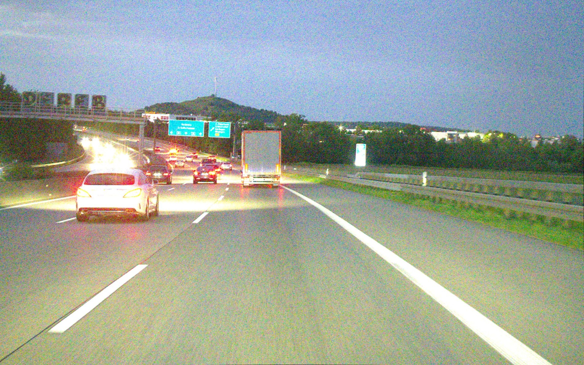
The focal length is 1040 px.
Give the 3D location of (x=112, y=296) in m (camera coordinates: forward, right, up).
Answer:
(11.96, -2.04, -1.34)

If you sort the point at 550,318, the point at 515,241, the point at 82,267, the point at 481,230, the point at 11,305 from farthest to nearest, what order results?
the point at 481,230 → the point at 515,241 → the point at 82,267 → the point at 11,305 → the point at 550,318

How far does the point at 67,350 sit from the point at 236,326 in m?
1.88

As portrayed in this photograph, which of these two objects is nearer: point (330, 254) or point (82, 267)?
point (82, 267)

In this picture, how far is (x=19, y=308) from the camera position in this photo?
10.8 m

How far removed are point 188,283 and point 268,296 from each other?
1.68 meters

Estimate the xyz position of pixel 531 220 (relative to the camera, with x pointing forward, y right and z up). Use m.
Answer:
(24.53, 5.69, -0.97)

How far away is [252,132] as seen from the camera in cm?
6728

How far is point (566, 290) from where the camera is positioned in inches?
506

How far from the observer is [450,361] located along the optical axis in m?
8.12

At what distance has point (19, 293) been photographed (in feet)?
39.7

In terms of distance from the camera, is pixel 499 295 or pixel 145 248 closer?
pixel 499 295

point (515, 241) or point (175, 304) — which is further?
point (515, 241)

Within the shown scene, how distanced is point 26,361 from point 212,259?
28.4 feet

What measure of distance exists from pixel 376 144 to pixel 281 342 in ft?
212

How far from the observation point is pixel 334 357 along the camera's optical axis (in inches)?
324

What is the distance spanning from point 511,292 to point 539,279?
1.62 m

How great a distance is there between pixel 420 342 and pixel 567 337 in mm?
1392

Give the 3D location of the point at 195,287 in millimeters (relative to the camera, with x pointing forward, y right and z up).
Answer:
(12830, -1165, -1334)

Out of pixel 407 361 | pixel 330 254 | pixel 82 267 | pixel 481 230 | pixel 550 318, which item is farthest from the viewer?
pixel 481 230

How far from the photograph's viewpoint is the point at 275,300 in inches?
458

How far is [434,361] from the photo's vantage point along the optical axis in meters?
8.08

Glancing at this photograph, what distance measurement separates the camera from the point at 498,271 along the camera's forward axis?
15.0m
